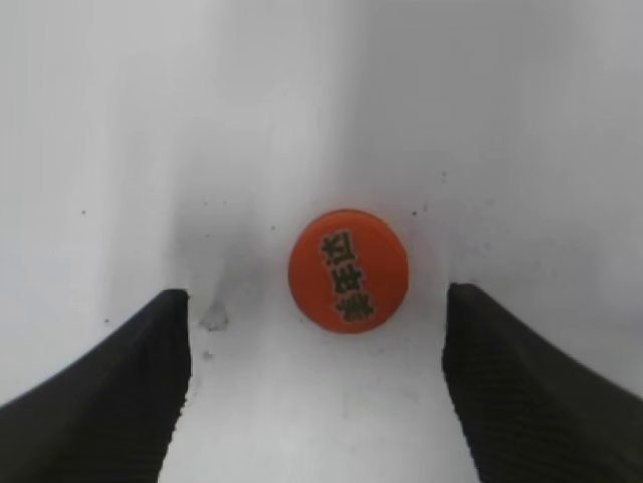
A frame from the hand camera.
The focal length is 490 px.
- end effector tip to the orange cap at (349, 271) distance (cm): 2.0
